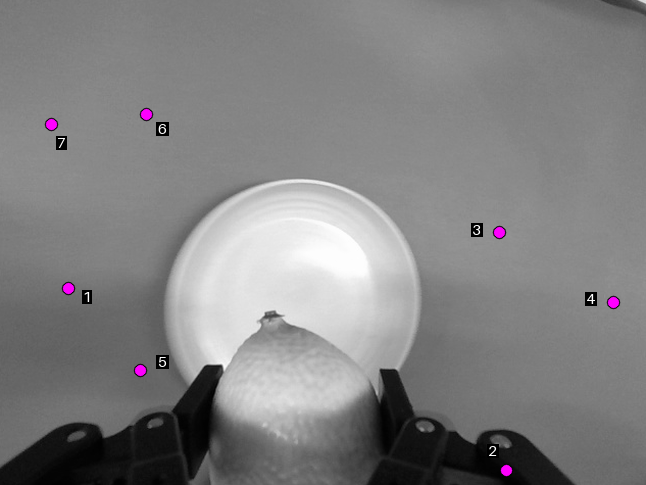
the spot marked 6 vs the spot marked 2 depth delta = 8 inches.
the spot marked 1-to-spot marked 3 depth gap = 4 inches.
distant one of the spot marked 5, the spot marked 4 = The spot marked 4.
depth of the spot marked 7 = 11 inches.
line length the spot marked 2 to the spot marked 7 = 13 inches.
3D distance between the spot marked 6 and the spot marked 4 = 19 inches.
